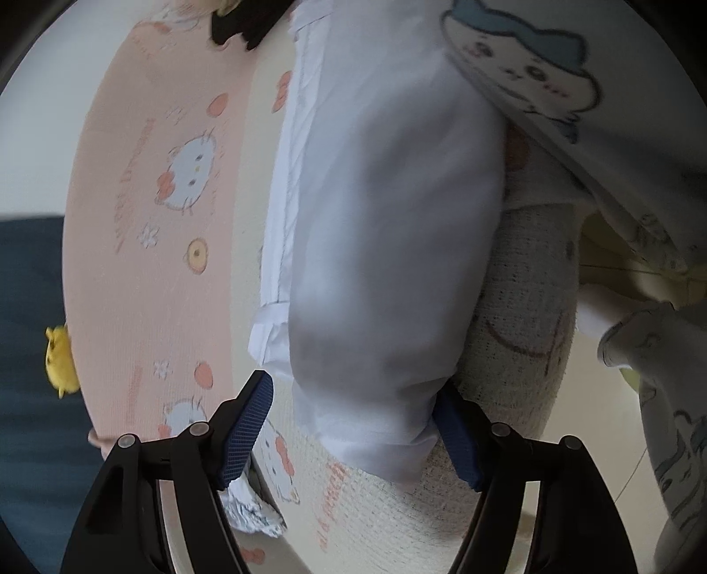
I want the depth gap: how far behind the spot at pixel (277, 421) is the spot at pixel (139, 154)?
Around 155 millimeters, I think.
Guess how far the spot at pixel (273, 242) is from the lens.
Roughly 225 millimeters from the viewpoint.
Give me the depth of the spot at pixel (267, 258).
Depth: 238 millimeters.
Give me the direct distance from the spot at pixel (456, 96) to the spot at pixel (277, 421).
295 millimeters or so.
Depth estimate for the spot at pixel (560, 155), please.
Depth: 64 millimeters.
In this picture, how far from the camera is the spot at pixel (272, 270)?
Maybe 227 millimeters.
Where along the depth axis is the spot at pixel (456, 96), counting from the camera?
Around 68 millimeters.
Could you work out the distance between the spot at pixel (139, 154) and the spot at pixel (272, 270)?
I'd say 548 millimeters.
